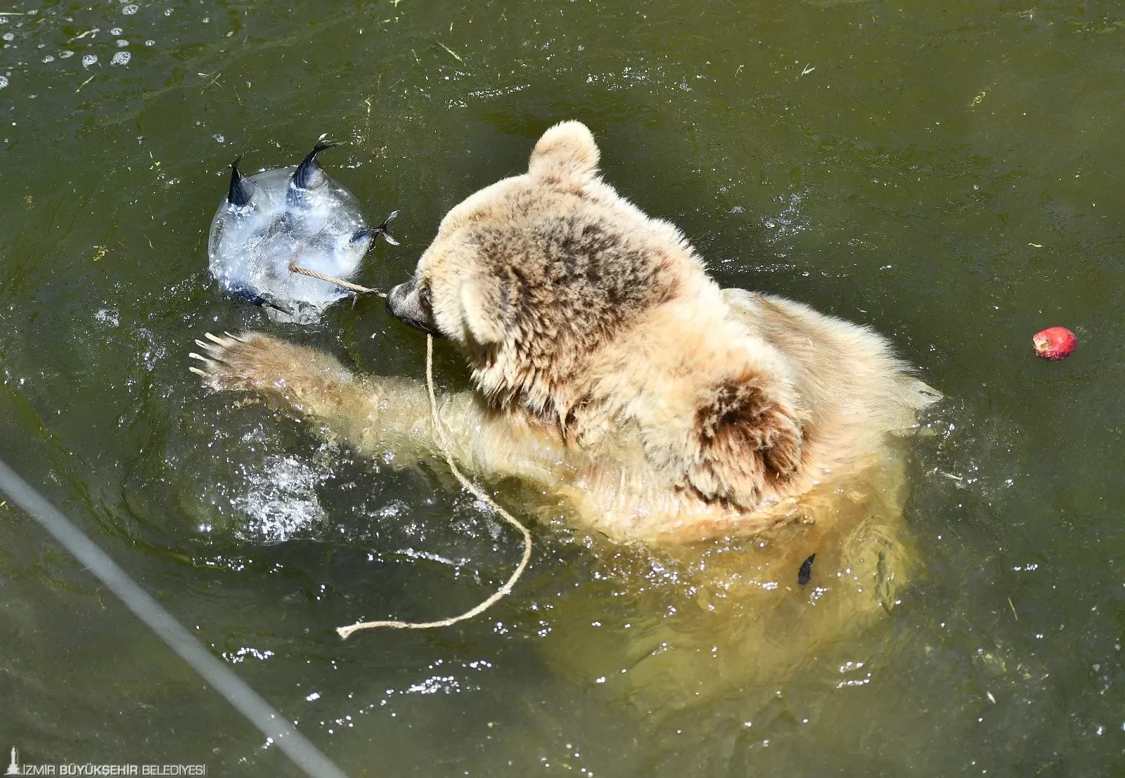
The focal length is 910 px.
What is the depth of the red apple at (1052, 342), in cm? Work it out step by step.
Endpoints: (1032, 342), (1077, 342)
True span ≈ 25.8 cm
Apparent span = 1077 - 1032 = 45 px
Distance from the camera = focal length · true span / apparent span = 910 · 25.8 / 45 = 521.7 cm
